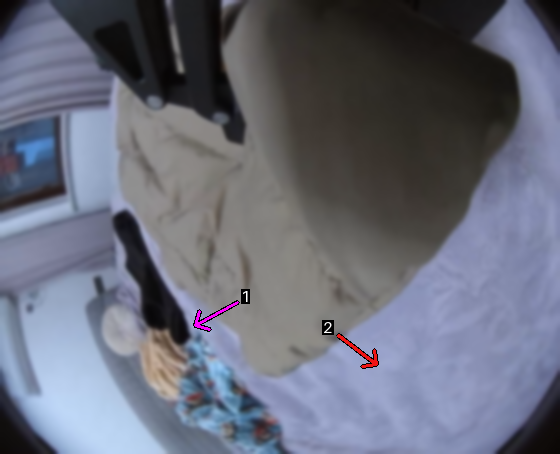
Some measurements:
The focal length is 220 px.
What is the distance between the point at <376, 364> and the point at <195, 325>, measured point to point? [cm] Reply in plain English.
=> The distance is about 33.9 cm.
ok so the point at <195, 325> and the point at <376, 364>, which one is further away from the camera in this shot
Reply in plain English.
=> My answer is the point at <195, 325>.
